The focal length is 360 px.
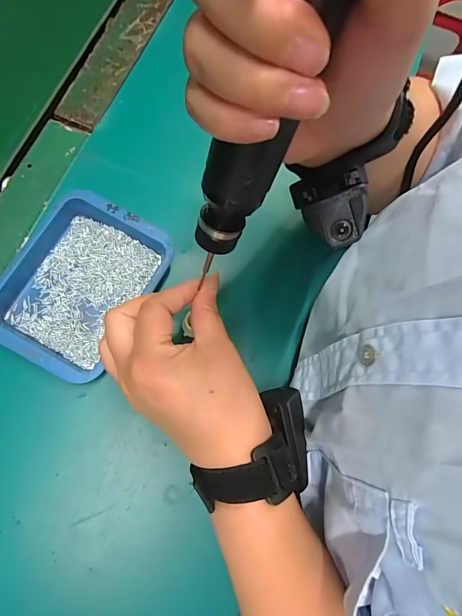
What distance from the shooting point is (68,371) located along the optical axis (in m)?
0.29

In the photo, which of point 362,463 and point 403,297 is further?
point 403,297

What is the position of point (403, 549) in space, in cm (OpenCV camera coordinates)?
(7.3, 10.4, 15.7)

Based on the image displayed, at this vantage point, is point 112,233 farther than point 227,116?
Yes

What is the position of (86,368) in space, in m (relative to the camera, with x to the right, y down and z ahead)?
(-0.126, 0.053, 0.300)

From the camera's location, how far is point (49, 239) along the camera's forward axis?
32.9 centimetres

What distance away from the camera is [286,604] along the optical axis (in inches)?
8.04

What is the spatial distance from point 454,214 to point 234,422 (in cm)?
16.5

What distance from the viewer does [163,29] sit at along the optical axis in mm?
434

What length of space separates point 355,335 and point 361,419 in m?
0.06

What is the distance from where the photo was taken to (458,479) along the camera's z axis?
0.15m

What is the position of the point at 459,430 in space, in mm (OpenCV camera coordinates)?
(94, 52, 160)

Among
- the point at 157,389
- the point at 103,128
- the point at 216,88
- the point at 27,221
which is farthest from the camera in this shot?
the point at 103,128

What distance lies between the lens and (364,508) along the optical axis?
0.585ft

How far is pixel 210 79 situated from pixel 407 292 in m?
0.14

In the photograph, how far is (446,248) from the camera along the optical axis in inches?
8.11

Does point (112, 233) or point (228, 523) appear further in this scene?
point (112, 233)

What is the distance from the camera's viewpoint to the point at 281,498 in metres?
0.21

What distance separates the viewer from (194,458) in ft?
0.72

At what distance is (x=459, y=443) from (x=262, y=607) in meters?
0.15

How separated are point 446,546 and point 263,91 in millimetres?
181

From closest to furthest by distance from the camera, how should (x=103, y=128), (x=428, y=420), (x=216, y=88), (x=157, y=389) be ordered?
(x=216, y=88) → (x=428, y=420) → (x=157, y=389) → (x=103, y=128)
